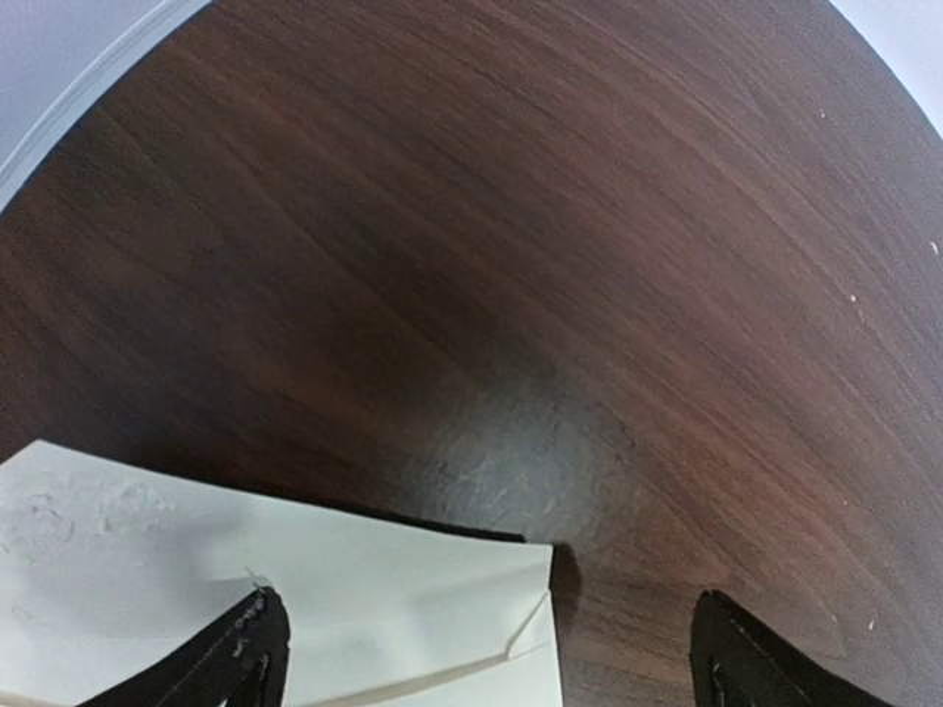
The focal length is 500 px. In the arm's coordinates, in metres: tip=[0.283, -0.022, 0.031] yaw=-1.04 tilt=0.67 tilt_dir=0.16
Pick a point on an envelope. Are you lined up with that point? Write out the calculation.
Envelope: pixel (369, 619)
Where the gripper would land if lowered straight down: (462, 596)
Error right in the picture ≈ -0.024 m
Error up in the picture ≈ -0.005 m
Picture right, in the arm's axes = (cos(yaw), sin(yaw)) = (cos(-1.04), sin(-1.04)) = (0.506, -0.862)
Picture up, in the arm's axes = (-sin(yaw), cos(yaw)) = (0.862, 0.506)
Move = error right × picture right + error up × picture up = -0.024 × (0.506, -0.862) + (-0.005) × (0.862, 0.506) = (-0.016, 0.018) m
New position = tip + move = (0.283, -0.022) + (-0.016, 0.018) = (0.267, -0.004) m
Length of the move = √((-0.016)² + 0.018²) = 0.024 m
Lined up (within 0.02 m)? 0.024 ≥ 0.02, so no
